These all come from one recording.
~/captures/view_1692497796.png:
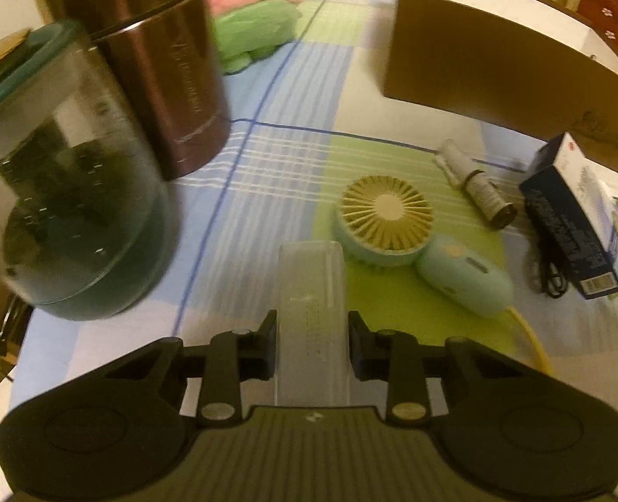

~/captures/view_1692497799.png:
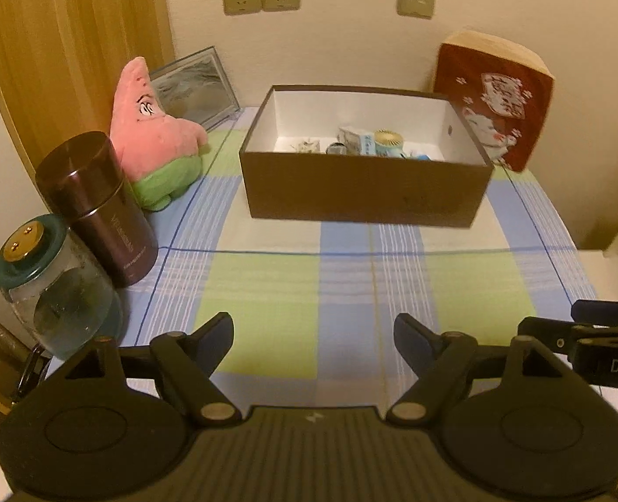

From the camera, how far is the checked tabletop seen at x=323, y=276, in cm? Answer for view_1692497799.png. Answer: The depth is 42.0 cm.
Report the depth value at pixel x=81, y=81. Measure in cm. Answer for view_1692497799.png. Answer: Depth: 35.0 cm.
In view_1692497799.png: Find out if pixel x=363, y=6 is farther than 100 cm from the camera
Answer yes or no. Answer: no
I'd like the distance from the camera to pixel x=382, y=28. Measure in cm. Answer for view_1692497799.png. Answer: About 58.8 cm from the camera.
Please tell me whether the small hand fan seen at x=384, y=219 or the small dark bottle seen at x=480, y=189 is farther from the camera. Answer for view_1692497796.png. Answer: the small dark bottle
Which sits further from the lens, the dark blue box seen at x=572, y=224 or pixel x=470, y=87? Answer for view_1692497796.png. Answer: Pixel x=470, y=87 is the more distant one.
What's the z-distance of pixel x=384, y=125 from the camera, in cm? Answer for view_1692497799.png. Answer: It's about 59.6 cm away.
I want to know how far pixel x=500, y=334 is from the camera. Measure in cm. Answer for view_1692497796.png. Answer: Its depth is about 18.7 cm.
